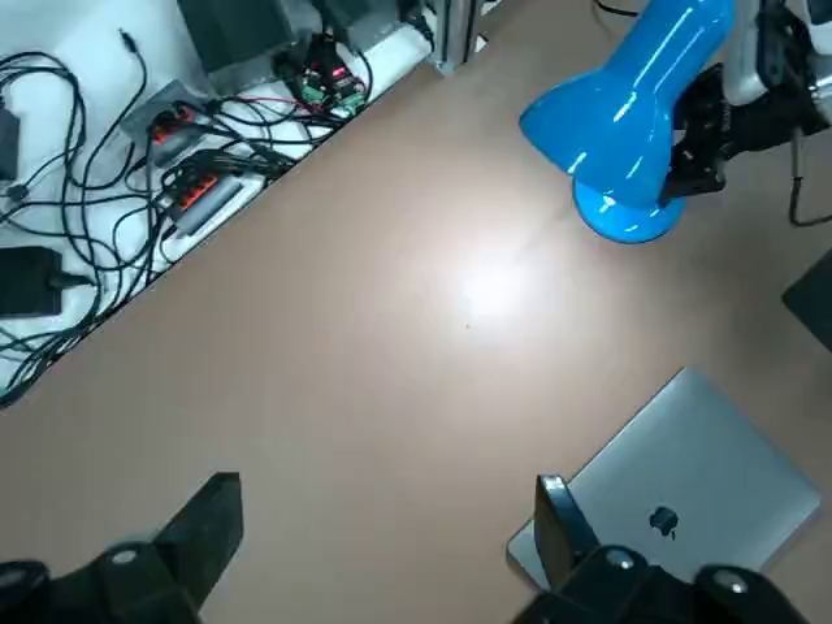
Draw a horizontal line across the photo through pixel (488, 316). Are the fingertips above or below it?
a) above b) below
b)
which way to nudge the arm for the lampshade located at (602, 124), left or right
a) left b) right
b)
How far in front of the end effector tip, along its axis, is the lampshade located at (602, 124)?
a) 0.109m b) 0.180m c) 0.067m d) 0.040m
b)
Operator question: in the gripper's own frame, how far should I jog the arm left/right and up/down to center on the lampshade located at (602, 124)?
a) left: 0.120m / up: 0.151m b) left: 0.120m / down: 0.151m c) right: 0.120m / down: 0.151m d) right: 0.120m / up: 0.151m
d)
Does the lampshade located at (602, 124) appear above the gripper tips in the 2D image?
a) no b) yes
b)
